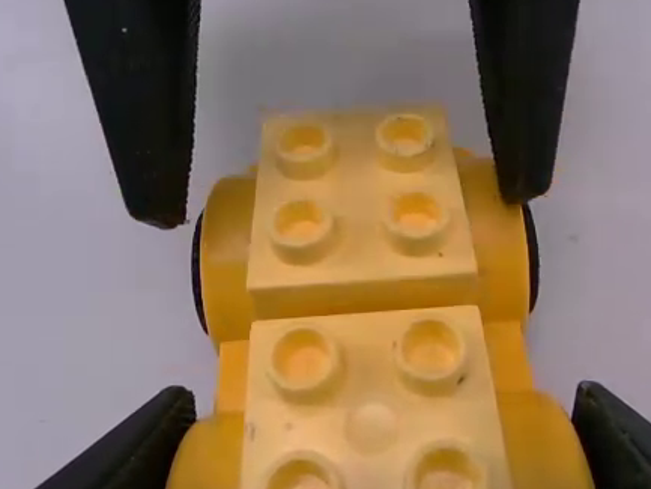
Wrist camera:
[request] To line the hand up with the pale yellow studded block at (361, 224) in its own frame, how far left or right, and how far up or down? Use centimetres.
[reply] To line the gripper up with the pale yellow studded block at (361, 224) in its own frame, it should move 0.3 centimetres left and 3.2 centimetres up.
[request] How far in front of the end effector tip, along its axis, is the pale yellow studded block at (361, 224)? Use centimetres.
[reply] Counting only the direction the gripper points, the pale yellow studded block at (361, 224) is ahead of the jaw tips by 0.6 centimetres.
